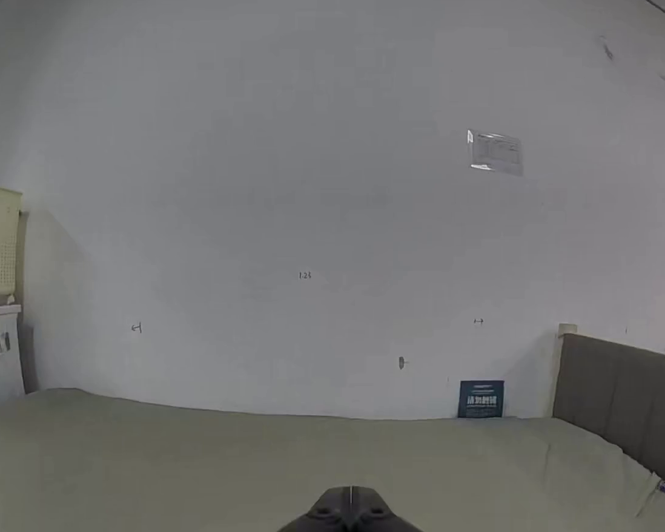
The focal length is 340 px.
Need depth of the spot at pixel x=223, y=230 from the camera.
Answer: 117.5 cm.
How far is the spot at pixel x=454, y=394 away from the spot at pixel x=237, y=279?
Answer: They're about 85.7 cm apart.
Please compare the spot at pixel x=96, y=405 and the spot at pixel x=94, y=158 and say which is nearer to the camera.
Answer: The spot at pixel x=96, y=405 is the nearer one.
How far is the spot at pixel x=118, y=131 from where the picture was taken?
Answer: Roughly 123.8 cm.
